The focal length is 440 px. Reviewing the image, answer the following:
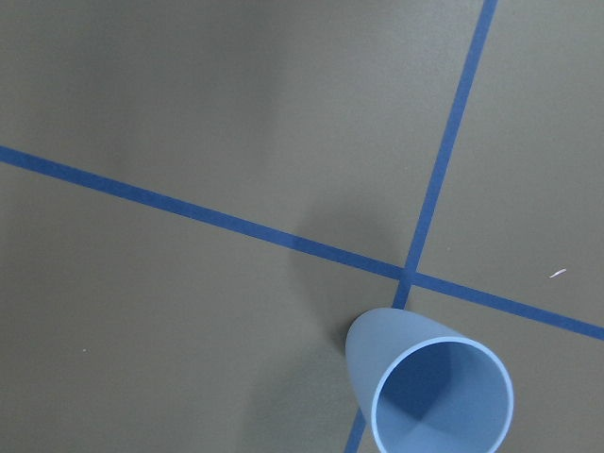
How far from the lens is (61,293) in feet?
0.968

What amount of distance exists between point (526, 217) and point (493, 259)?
0.136ft

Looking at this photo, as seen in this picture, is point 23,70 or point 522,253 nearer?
point 23,70

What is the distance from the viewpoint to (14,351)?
29.3cm

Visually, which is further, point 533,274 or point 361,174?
point 533,274

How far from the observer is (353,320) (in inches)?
12.81

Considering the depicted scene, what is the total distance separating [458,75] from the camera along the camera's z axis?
1.056ft

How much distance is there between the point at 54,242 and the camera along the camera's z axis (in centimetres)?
29.2

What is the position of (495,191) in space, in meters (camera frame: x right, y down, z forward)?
(0.147, -0.029, 0.333)

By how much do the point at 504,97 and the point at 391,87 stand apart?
0.290ft

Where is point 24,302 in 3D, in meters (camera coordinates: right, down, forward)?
(-0.186, 0.049, 0.292)

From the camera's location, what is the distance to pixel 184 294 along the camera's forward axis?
30.6cm

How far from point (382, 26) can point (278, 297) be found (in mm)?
207

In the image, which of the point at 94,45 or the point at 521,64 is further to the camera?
the point at 521,64

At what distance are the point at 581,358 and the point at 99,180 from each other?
0.392m

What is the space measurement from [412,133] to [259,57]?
4.80 inches

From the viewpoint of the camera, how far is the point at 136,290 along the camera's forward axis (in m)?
0.302

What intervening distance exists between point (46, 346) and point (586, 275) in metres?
0.406

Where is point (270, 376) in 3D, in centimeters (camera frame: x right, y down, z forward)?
(-2.3, 10.7, 32.0)

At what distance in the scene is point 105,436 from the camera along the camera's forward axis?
30.6cm

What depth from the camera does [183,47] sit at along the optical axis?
0.964 ft
